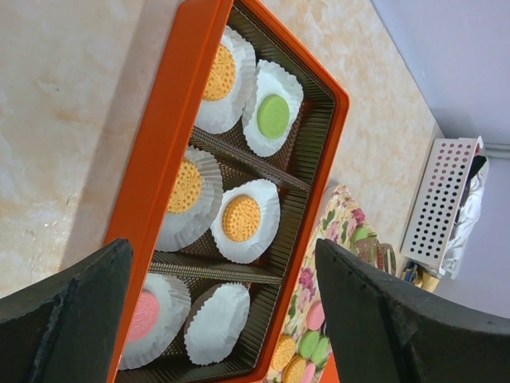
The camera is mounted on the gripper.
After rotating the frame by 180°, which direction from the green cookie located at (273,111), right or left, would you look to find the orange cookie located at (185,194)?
Right.
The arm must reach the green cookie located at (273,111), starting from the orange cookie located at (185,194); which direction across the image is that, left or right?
Right.
